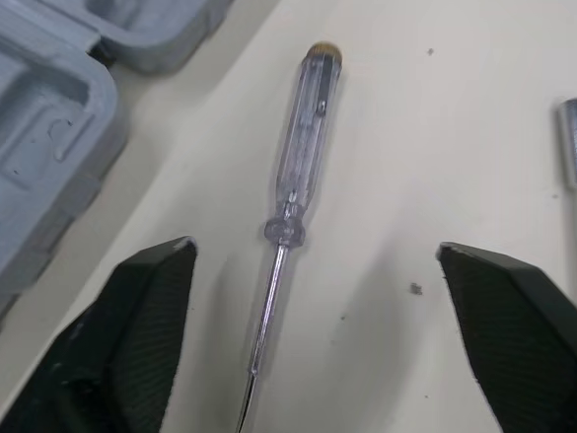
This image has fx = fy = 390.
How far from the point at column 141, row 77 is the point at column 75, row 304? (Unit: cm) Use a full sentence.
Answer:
The Euclidean distance from the point at column 75, row 304 to the point at column 141, row 77 measures 7.6 centimetres.
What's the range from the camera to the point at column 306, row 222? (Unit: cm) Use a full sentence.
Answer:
In camera coordinates, the point at column 306, row 222 has a depth of 12.6 centimetres.
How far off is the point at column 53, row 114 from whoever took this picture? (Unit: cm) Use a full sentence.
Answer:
The point at column 53, row 114 appears at a camera distance of 11.9 centimetres.
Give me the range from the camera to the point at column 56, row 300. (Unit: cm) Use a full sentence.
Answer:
Looking through the camera, the point at column 56, row 300 is about 11.0 centimetres away.
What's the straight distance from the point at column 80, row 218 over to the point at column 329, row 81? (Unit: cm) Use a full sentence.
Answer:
From the point at column 80, row 218 to the point at column 329, row 81 it is 9.2 centimetres.
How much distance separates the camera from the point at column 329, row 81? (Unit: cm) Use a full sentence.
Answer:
The point at column 329, row 81 lies at roughly 13.3 centimetres from the camera.
